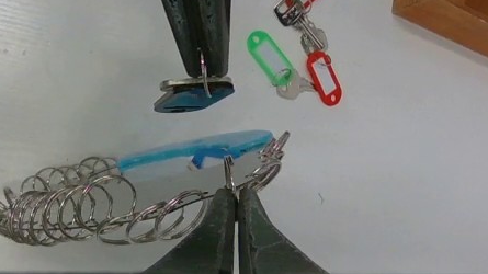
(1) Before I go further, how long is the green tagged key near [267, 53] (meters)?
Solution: 0.046
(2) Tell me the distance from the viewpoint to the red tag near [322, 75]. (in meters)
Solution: 0.357
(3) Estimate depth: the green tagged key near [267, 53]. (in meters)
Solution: 0.337
